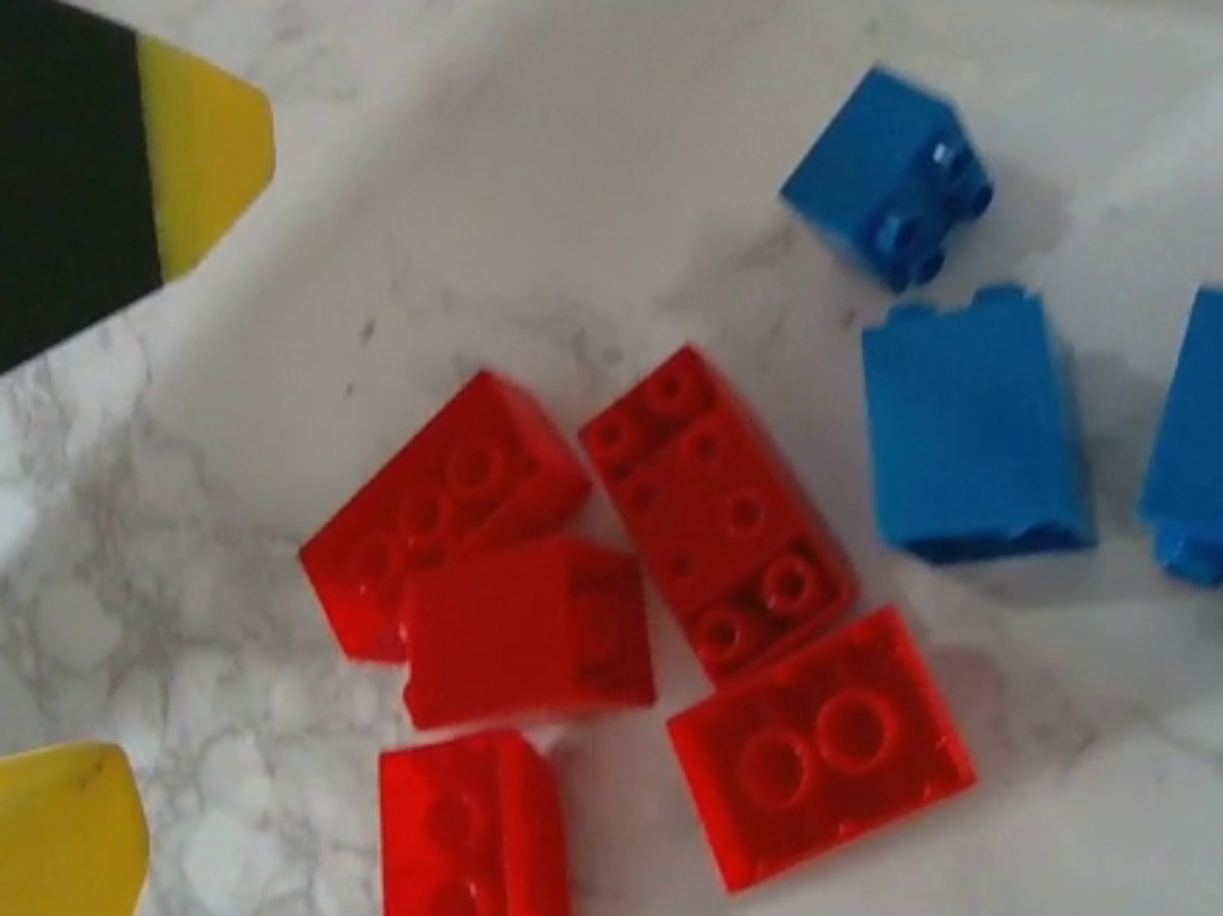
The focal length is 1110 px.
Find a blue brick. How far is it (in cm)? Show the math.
Position in the image: (891, 176)
Endpoints: (842, 253), (951, 109)
Apparent size = √((951 - 842)² + (253 - 109)²) = 181 px
Real size ≈ 3.3 cm
Depth = focal length · real size / apparent size = 1110 · 3.3 / 181 = 20.2 cm
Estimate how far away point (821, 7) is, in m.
0.261
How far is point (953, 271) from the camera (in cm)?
22.6
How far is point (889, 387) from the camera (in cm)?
19.2
